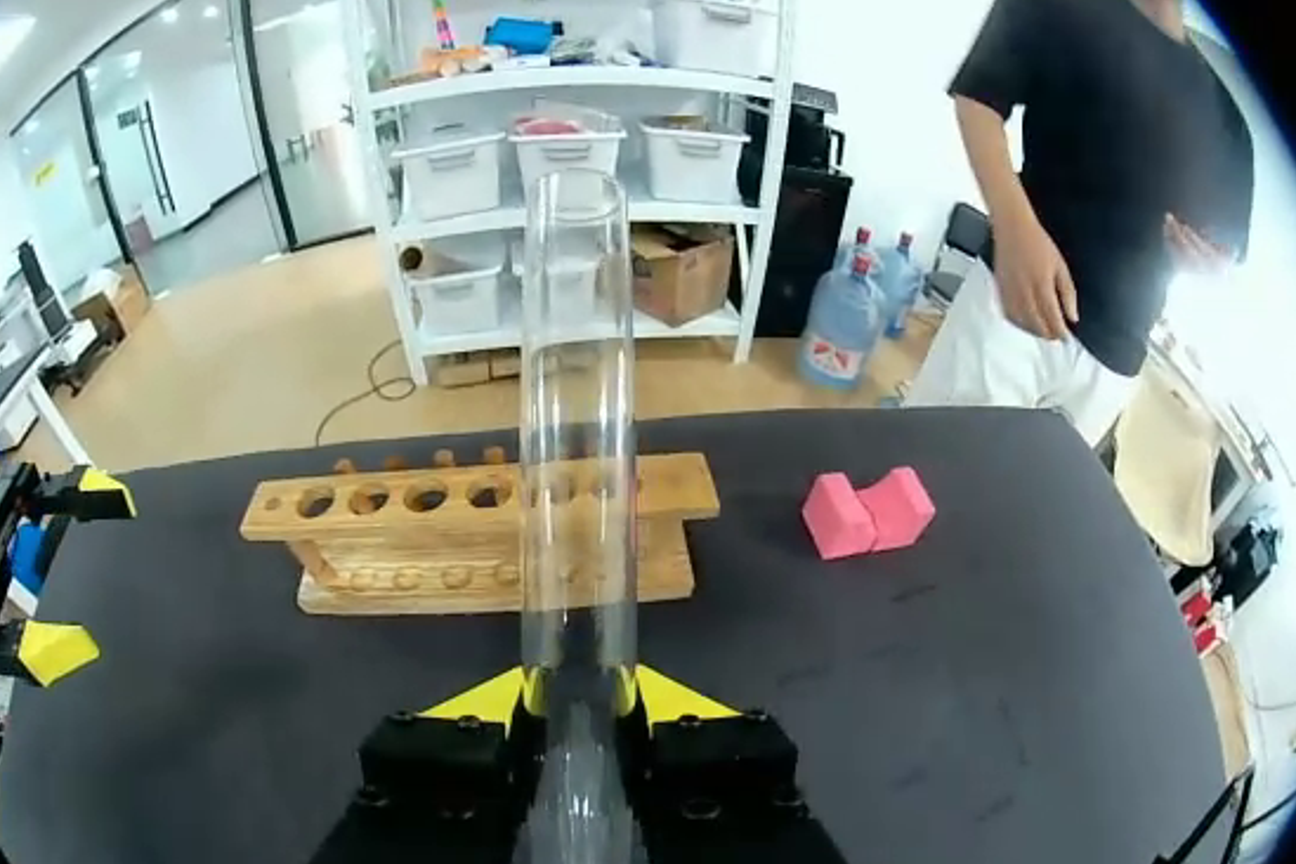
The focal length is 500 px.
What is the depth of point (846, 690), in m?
0.243
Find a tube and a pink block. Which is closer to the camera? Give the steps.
Tube: at (574, 336), depth ≈ 10.4 cm
Pink block: at (839, 520), depth ≈ 27.9 cm
Compare the depths: 10.4 < 27.9
Closer to the camera: tube
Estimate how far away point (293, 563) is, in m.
0.293
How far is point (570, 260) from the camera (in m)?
0.106
